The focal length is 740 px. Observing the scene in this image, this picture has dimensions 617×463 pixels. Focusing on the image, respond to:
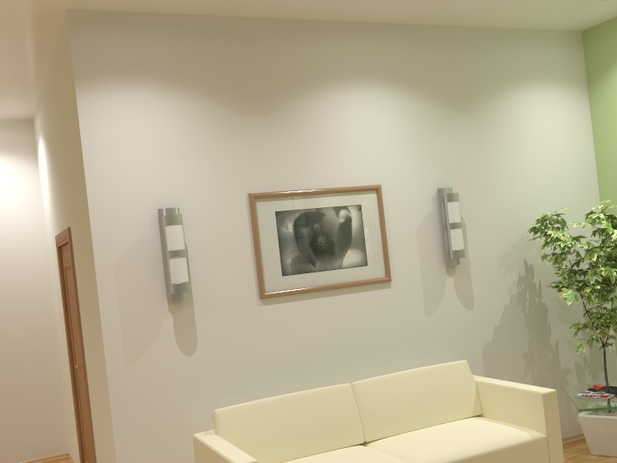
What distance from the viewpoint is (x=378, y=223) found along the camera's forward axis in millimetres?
5273

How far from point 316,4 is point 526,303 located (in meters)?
2.78

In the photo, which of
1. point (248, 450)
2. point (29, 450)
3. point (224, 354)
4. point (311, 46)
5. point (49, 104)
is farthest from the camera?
point (29, 450)

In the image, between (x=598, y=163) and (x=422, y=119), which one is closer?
(x=422, y=119)

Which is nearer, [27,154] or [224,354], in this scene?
[224,354]

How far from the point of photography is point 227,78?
193 inches

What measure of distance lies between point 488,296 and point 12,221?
15.1 ft

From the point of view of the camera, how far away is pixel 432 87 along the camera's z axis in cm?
554

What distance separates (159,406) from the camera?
458cm

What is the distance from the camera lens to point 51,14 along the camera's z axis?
181 inches

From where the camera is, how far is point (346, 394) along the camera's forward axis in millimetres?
4716

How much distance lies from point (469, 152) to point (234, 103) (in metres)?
1.88

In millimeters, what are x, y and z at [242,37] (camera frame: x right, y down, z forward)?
(-434, -1283, 4964)

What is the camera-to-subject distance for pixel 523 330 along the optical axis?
5.73m

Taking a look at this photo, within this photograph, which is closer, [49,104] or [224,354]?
[224,354]

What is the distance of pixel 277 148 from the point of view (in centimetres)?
501

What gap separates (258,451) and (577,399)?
209 cm

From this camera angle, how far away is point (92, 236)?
14.7 ft

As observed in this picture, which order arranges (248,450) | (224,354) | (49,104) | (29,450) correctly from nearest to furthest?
1. (248,450)
2. (224,354)
3. (49,104)
4. (29,450)

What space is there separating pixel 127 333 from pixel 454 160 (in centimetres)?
269

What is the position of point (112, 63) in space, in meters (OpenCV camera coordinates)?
(-1.19, -1.02, 4.61)

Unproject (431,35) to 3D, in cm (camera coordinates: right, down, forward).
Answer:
(92, -147, 556)

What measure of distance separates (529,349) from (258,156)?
264cm
